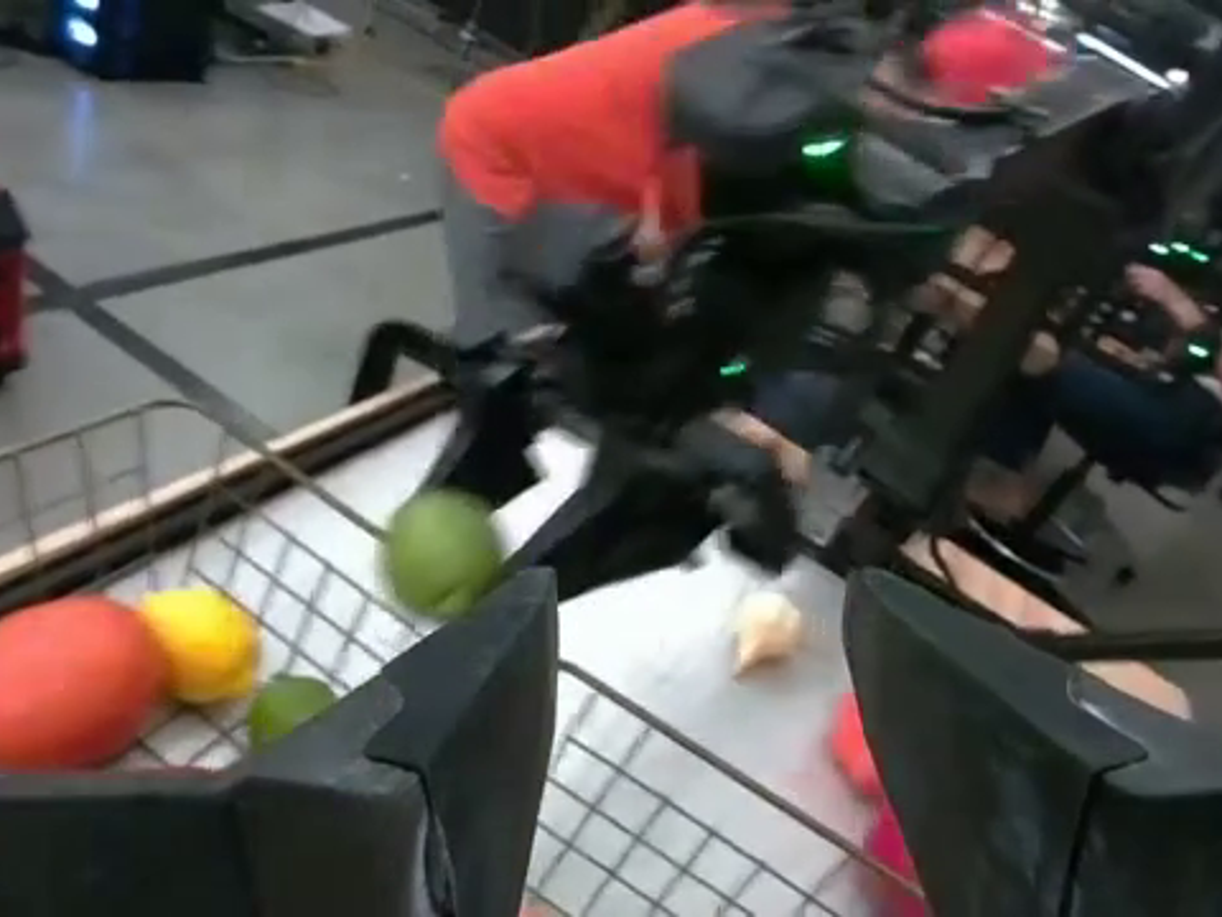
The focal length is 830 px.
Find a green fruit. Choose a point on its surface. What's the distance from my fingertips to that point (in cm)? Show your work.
Where the fingertips would meet: pixel (703, 611), depth ≈ 11.0 cm
Green fruit: pixel (441, 551), depth ≈ 29.7 cm
Forward = object depth - fingertip depth = 29.7 - 11.0 = 18.7 cm
Right of the fingertips ≈ -7.7 cm
Down from the fingertips ≈ 1.1 cm
Straight-line distance = √(forward² + right² + down²) = √(18.7² + (-7.7)² + 1.1²) = 20.3 cm
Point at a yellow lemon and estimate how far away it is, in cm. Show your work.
Position in the image: (202, 625)
Edges: (199, 589), (199, 701)
Span in pixels = 701 - 589 = 112 px
True span ≈ 5.5 cm
Depth = focal length · true span / span in pixels = 830 · 5.5 / 112 = 40.8 cm
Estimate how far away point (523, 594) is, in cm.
9.6
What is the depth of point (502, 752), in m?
0.076
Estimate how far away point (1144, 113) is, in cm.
42.4
